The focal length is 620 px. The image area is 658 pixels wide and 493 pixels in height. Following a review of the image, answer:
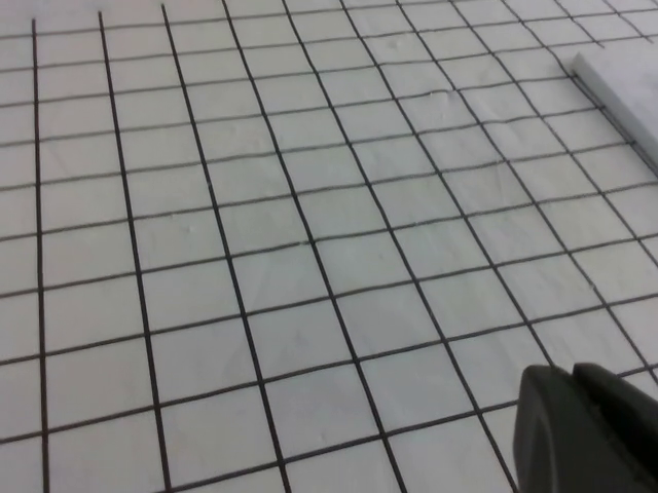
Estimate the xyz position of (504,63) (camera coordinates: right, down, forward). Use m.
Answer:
(0.145, -0.156, 0.507)

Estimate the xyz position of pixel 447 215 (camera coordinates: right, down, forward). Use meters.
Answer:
(0.077, -0.025, 0.389)

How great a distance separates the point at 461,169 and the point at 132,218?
21.5 cm

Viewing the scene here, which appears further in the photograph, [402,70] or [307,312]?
[402,70]

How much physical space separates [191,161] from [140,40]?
14.9 cm

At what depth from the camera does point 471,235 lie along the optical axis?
0.380 meters

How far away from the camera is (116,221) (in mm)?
366

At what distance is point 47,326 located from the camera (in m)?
0.316

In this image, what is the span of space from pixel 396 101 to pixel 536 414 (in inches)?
15.35

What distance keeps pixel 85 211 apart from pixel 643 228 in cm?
34.3

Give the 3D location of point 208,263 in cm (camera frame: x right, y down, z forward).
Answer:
(-6.6, 0.5, 35.0)

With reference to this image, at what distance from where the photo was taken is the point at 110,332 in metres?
0.317

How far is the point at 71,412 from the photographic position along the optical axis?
28.8cm

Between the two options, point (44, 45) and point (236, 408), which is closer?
point (236, 408)

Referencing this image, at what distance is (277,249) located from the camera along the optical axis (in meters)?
0.362

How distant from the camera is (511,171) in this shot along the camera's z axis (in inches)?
16.60

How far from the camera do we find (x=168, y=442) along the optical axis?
0.925 feet

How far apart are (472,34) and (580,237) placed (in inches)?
9.15

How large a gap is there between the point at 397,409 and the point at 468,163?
0.194m

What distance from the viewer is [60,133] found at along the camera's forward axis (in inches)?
16.25

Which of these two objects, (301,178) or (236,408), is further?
(301,178)
